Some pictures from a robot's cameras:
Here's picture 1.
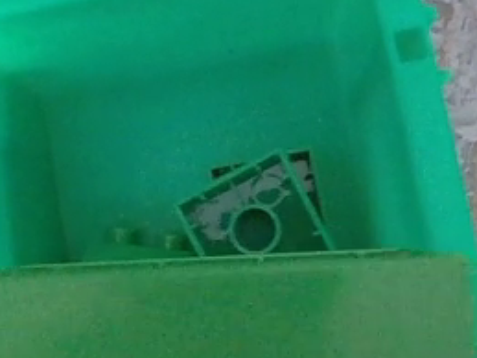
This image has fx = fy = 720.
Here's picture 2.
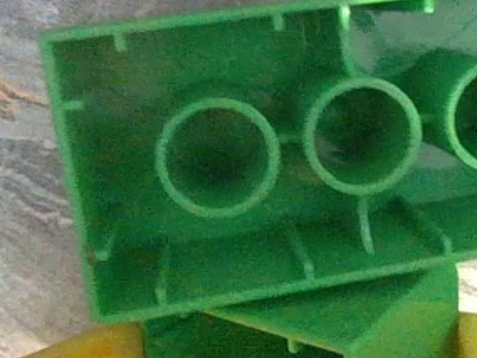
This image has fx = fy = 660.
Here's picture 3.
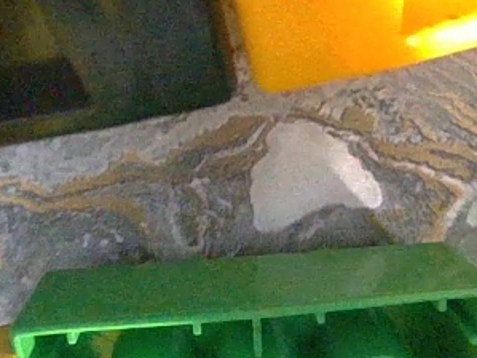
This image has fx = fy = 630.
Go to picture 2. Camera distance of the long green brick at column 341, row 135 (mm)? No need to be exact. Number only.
89

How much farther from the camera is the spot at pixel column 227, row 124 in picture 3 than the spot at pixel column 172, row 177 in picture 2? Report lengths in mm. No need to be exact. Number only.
26

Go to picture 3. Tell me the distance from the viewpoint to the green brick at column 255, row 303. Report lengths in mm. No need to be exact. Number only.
87

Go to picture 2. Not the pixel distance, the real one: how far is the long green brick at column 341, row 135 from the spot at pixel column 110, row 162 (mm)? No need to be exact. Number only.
31

